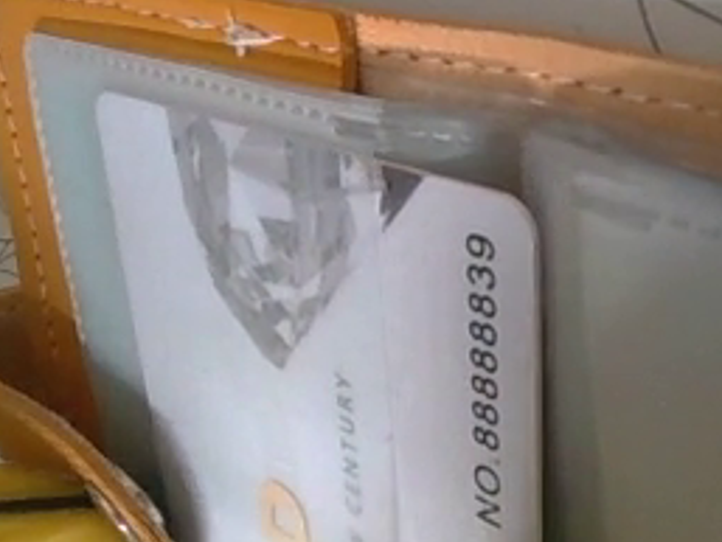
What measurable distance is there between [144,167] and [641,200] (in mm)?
55

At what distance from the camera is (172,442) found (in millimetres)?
122

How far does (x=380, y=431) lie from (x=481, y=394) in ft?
0.045

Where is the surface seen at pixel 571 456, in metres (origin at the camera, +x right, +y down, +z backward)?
(0.016, 0.014, -0.081)

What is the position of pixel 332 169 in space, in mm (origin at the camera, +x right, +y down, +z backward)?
(-2, -8, -87)

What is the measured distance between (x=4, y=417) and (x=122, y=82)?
4.8 cm

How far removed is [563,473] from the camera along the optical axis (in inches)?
3.24

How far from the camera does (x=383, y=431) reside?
0.305 ft

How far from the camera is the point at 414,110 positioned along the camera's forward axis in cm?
8.5

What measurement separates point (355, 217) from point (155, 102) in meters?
0.027

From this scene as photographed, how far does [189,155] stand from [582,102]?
3.9 cm

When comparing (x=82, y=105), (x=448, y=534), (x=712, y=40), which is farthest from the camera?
(x=82, y=105)

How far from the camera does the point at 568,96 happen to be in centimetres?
7.9

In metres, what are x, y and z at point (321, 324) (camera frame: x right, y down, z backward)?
(-0.003, 0.005, -0.095)

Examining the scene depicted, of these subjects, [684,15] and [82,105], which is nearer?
[684,15]

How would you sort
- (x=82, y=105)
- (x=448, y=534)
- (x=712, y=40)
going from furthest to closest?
(x=82, y=105) > (x=448, y=534) > (x=712, y=40)

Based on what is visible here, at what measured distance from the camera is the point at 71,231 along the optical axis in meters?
0.123

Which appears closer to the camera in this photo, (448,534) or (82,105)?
(448,534)

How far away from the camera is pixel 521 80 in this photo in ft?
0.266

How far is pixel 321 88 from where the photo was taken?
0.091m

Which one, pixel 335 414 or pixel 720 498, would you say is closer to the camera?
pixel 720 498

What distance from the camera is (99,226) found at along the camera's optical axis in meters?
0.118
